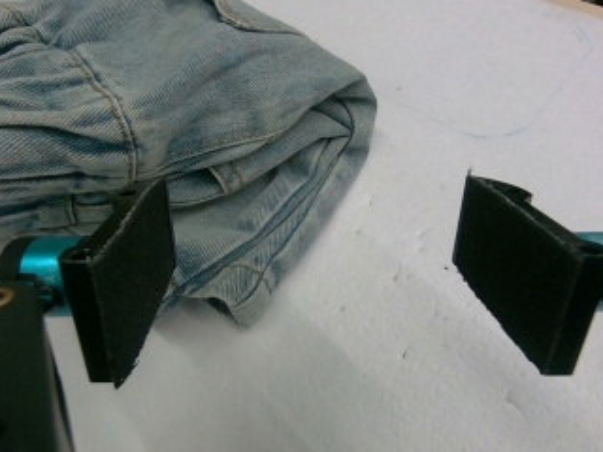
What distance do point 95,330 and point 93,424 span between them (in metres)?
0.085

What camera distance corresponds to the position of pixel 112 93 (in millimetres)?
139

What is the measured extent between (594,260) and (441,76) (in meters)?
0.228

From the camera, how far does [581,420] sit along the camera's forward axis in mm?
144

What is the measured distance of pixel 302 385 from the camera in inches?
5.77

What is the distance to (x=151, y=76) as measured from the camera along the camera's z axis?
14.8 cm

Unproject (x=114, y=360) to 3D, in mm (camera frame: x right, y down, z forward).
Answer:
(-36, 26, 76)

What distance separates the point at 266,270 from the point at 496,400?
0.094 m

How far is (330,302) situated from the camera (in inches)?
6.58

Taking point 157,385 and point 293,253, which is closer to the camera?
point 157,385

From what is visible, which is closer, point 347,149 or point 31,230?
point 31,230

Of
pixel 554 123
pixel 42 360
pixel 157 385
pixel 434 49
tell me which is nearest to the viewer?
pixel 42 360

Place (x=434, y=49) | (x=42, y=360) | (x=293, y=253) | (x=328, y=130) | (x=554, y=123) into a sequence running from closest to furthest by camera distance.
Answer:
(x=42, y=360) → (x=293, y=253) → (x=328, y=130) → (x=554, y=123) → (x=434, y=49)

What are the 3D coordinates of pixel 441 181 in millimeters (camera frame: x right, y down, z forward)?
(71, -23, 212)

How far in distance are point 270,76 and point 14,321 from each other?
0.448 ft

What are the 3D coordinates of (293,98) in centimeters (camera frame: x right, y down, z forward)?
(-0.4, -5.3, 17.0)

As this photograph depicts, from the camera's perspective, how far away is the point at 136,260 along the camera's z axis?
0.086 m

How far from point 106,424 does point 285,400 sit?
0.200 feet

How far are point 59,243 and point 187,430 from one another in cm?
8.5

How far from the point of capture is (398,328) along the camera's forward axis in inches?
6.36

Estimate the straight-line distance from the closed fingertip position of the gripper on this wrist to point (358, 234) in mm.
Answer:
80

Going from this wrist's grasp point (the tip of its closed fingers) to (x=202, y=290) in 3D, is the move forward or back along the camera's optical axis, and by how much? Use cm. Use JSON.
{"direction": "forward", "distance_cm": 3.6}

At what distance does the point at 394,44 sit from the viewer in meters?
0.295

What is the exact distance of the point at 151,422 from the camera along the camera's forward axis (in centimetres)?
13.6

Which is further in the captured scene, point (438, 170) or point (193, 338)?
point (438, 170)

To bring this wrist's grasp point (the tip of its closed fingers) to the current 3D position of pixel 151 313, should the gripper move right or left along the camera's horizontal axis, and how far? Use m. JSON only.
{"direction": "left", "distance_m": 0.038}

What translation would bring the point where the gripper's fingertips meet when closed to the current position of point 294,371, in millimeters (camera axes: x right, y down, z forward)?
(-6, 47, 36)
